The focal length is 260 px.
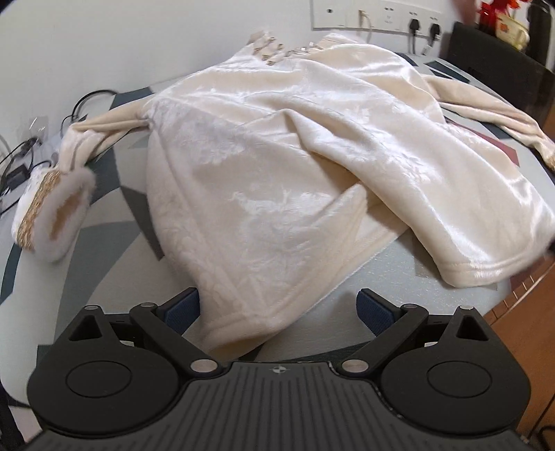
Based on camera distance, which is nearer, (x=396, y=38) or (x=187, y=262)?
(x=187, y=262)

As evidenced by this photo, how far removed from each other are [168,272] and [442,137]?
0.27 m

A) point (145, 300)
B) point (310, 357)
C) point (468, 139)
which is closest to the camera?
point (310, 357)

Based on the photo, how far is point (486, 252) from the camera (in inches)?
6.35

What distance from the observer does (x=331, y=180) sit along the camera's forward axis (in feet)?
0.63

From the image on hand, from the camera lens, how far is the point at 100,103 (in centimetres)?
43.2

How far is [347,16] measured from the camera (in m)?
0.43

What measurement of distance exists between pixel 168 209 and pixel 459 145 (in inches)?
10.49

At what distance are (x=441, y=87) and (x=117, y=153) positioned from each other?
1.612 ft

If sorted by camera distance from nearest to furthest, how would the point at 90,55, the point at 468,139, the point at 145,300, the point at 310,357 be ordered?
1. the point at 310,357
2. the point at 145,300
3. the point at 468,139
4. the point at 90,55

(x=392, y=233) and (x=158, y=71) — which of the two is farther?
(x=158, y=71)

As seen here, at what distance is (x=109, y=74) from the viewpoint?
40.7cm

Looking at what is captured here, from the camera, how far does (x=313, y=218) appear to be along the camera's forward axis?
170 millimetres

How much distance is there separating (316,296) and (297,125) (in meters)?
0.15

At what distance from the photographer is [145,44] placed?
1.278ft

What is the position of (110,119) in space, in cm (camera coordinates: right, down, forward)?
(-26.2, -17.5, 31.4)

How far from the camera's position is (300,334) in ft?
0.50

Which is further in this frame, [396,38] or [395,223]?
[396,38]

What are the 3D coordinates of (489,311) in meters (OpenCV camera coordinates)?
(0.159, 0.060, 0.140)

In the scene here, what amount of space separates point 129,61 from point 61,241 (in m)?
0.44

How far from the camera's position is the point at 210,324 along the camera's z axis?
0.14 meters

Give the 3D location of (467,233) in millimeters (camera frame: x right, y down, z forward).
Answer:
(155, 1, 171)

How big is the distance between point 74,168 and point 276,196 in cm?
30.4
